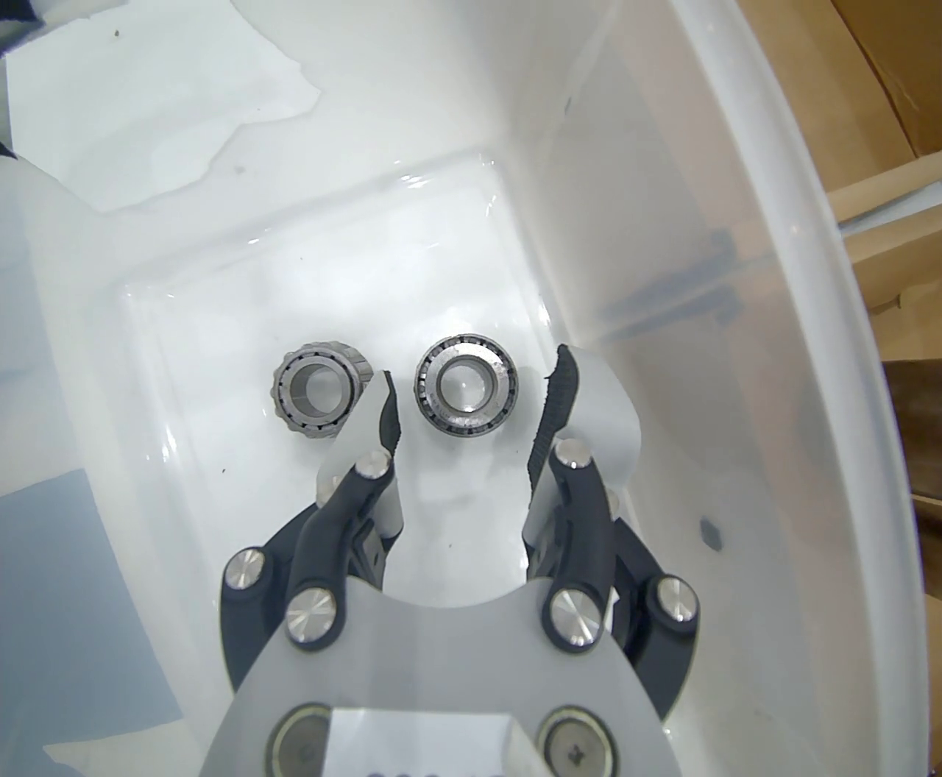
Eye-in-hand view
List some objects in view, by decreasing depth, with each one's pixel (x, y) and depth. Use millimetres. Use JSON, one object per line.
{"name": "clear plastic bin", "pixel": [452, 193], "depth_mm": 146}
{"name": "metal roller bearing", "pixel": [466, 385], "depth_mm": 141}
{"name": "metal roller bearing", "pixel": [316, 387], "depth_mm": 140}

